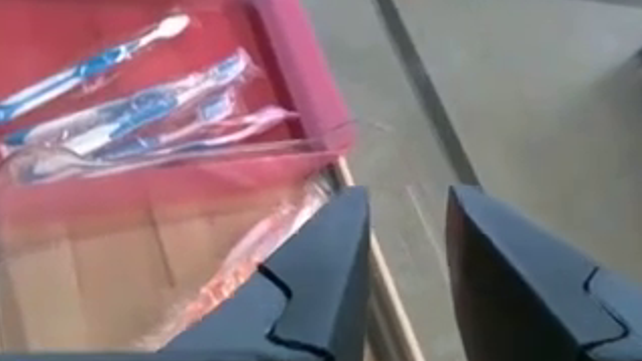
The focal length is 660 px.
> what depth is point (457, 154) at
About 193.5 centimeters.
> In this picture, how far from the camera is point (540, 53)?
About 244.4 centimeters.
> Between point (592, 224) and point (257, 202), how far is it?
About 184.7 centimeters.
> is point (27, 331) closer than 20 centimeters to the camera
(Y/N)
N.
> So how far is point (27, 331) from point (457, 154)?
About 166.0 centimeters.
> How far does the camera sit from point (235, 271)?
About 43.5 centimeters.
